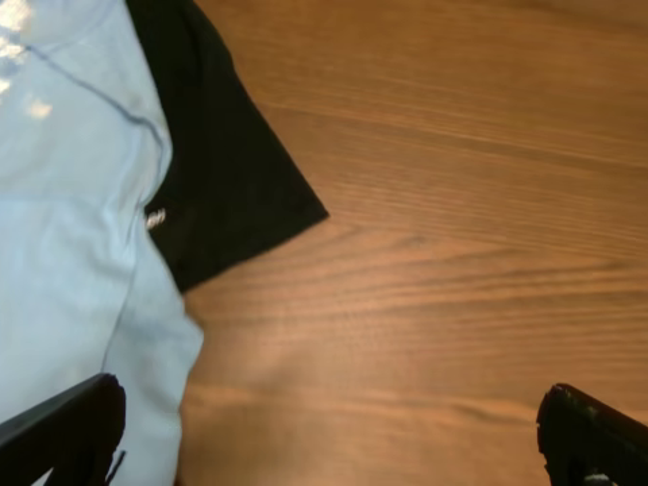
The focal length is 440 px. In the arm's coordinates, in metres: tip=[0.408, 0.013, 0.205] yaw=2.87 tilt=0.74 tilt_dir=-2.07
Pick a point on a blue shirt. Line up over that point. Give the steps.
Blue shirt: at (11, 203)
Spot straight below the gripper: (268, 373)
Offset right in the image ≈ -0.155 m
Offset up in the image ≈ 0.094 m
Image right, in the arm's axes = (cos(yaw), sin(yaw)) = (cos(2.87), sin(2.87)) = (-0.963, 0.268)
Image up, in the arm's axes = (-sin(yaw), cos(yaw)) = (-0.268, -0.963)
Move = offset right * image right + offset up * image up = -0.155 * (-0.963, 0.268) + 0.094 * (-0.268, -0.963) = (0.124, -0.132) m
New position = tip + move = (0.408, 0.013) + (0.124, -0.132) = (0.532, -0.119) m
Length of the move = sqrt(0.124^2 + (-0.132)^2) = 0.181 m
Lined up before moving (within 0.02 m)? 0.181 >= 0.02, so no
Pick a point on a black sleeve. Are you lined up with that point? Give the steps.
Black sleeve: at (232, 170)
Spot straight below the gripper: (268, 373)
Offset right in the image ≈ -0.033 m
Offset up in the image ≈ 0.141 m
Image right, in the arm's axes = (cos(yaw), sin(yaw)) = (cos(2.87), sin(2.87)) = (-0.963, 0.268)
Image up, in the arm's axes = (-sin(yaw), cos(yaw)) = (-0.268, -0.963)
Move = offset right * image right + offset up * image up = -0.033 * (-0.963, 0.268) + 0.141 * (-0.268, -0.963) = (-0.006, -0.145) m
New position = tip + move = (0.408, 0.013) + (-0.006, -0.145) = (0.402, -0.132) m
Length of the move = sqrt((-0.006)^2 + (-0.145)^2) = 0.145 m
Lined up (within 0.02 m)? 0.145 >= 0.02, so no
